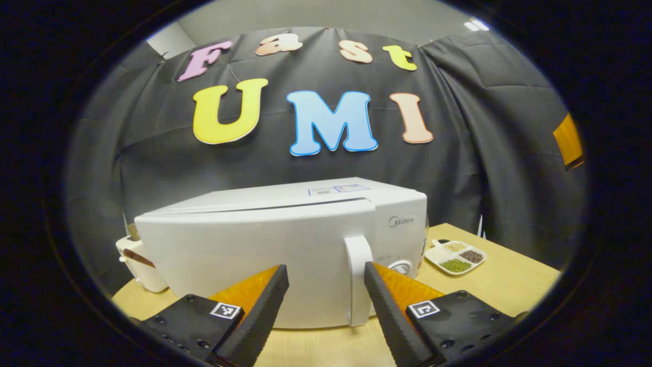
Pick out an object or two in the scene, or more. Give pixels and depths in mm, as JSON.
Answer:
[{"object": "microwave", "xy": [282, 251], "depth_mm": 168}]

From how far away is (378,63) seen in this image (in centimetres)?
74.2

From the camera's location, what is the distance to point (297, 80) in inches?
25.80

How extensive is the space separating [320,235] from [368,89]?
0.826m

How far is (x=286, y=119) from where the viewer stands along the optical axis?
0.637m

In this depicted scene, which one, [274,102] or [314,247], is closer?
[314,247]

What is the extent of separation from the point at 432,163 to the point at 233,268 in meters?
0.838

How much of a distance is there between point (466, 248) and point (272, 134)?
0.805 metres

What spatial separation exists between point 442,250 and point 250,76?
1080 mm

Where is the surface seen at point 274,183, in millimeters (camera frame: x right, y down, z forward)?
(-189, 0, 621)

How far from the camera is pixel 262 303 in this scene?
7.8 centimetres

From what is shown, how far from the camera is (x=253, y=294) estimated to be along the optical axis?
89 mm

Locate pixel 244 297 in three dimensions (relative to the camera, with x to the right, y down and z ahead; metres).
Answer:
(-0.055, 0.086, 0.084)

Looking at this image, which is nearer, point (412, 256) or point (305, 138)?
point (412, 256)

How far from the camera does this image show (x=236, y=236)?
0.533ft

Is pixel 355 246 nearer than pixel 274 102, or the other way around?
pixel 355 246

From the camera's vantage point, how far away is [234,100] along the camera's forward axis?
59.7 cm

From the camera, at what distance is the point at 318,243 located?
17.1 cm
